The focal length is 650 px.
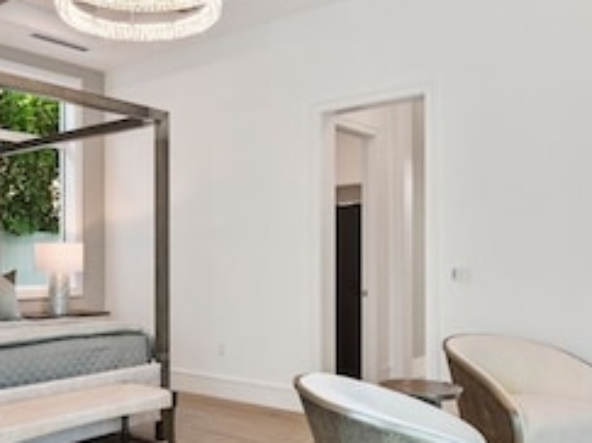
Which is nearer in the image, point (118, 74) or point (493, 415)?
point (493, 415)

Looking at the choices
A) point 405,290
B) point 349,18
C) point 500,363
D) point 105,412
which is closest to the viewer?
point 105,412

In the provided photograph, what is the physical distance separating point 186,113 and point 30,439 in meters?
3.61

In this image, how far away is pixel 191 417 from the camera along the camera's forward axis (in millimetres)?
4766

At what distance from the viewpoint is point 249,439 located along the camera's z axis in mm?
4214

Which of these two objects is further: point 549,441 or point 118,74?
point 118,74

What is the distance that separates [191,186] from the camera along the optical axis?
19.2 feet

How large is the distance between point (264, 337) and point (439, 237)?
166cm

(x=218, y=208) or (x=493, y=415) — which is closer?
(x=493, y=415)

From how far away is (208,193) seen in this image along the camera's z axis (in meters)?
5.73

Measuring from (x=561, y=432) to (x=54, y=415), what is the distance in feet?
7.83

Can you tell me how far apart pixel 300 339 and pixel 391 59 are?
85.0 inches

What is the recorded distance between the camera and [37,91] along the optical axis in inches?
133

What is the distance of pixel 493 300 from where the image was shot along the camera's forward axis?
4.30 metres

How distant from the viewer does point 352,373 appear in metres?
6.06

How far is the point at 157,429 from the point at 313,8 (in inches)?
132

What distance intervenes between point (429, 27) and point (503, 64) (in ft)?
1.92

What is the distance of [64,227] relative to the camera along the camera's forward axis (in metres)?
6.21

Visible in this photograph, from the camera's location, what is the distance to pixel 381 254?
6.21 meters

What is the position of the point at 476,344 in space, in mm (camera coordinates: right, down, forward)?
(1026, 742, 4024)

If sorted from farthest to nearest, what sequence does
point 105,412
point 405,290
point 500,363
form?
point 405,290, point 500,363, point 105,412

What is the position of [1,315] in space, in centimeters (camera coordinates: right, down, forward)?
(-218, 69, 449)

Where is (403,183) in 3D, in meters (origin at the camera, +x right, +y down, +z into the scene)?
(0.95, -0.33, 6.44)
